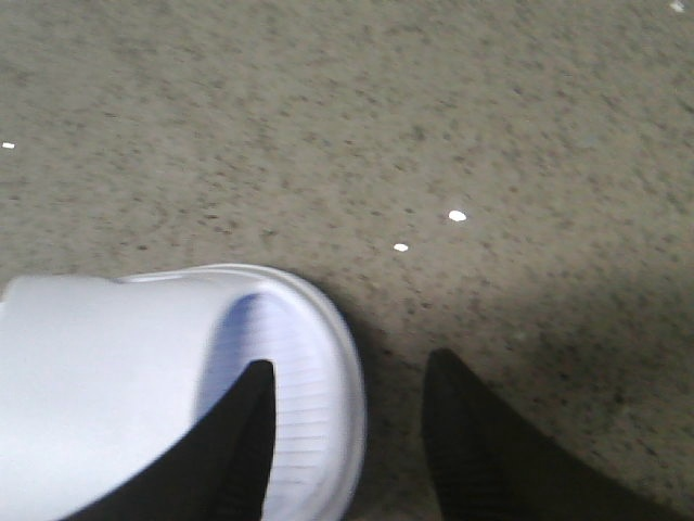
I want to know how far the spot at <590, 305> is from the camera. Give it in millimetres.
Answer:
177 millimetres
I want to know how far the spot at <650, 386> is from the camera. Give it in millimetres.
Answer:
163 millimetres
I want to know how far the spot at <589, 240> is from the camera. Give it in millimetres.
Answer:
185 millimetres
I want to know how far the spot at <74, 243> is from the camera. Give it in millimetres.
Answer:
265 millimetres
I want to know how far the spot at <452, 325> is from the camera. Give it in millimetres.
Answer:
189 millimetres
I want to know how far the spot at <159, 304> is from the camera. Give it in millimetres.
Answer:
183 millimetres
